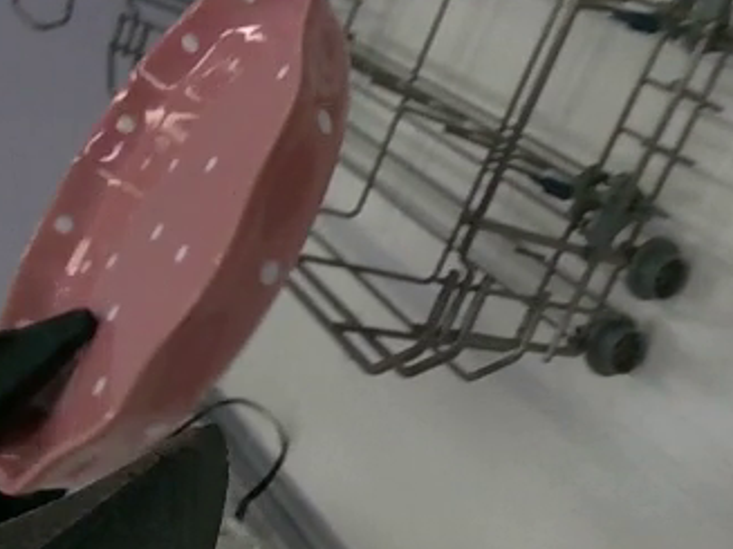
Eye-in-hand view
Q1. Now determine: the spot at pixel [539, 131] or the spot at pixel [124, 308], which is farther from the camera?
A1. spot at pixel [539, 131]

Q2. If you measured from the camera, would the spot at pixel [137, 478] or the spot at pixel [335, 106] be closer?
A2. spot at pixel [137, 478]

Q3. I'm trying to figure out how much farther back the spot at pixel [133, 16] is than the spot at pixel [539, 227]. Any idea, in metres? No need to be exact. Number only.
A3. 0.28

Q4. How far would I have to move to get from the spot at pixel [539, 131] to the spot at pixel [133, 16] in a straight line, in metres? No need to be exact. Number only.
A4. 0.43

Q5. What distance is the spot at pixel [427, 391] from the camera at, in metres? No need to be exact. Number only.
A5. 0.59

